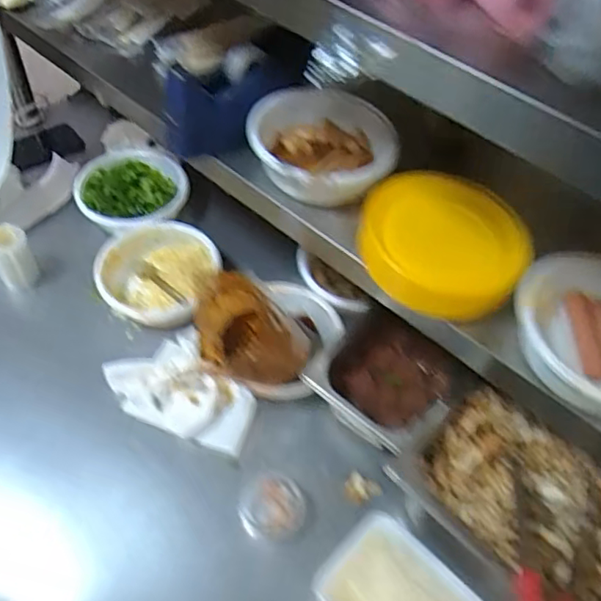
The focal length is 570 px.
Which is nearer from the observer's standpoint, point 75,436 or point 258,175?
point 258,175

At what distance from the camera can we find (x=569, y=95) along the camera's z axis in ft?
1.317

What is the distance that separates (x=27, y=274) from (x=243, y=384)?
14.84 inches

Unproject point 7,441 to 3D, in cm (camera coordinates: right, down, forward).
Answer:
(-37.2, 17.9, 74.5)

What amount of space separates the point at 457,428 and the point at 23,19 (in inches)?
33.39

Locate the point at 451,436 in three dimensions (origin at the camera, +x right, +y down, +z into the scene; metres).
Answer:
(0.174, 0.155, 0.655)

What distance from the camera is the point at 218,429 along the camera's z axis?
740 millimetres

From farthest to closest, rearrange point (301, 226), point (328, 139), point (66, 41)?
1. point (66, 41)
2. point (328, 139)
3. point (301, 226)

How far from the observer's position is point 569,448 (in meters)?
0.651

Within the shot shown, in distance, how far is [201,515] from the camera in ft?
2.258

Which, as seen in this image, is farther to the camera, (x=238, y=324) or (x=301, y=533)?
(x=238, y=324)

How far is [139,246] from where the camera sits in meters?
0.889

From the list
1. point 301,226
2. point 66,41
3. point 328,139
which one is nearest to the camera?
point 301,226

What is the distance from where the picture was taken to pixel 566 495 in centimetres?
63.5

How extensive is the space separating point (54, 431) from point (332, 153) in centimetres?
50.8

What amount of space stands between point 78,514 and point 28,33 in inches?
27.28

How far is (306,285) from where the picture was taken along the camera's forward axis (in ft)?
2.718

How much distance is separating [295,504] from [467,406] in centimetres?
22.8

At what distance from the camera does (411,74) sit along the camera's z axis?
424 mm

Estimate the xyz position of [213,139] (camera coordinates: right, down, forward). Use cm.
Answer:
(-10.5, -19.6, 69.5)

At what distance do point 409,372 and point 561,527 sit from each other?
0.832 ft

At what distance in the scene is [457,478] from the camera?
2.068ft

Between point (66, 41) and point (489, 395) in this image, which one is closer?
point (489, 395)
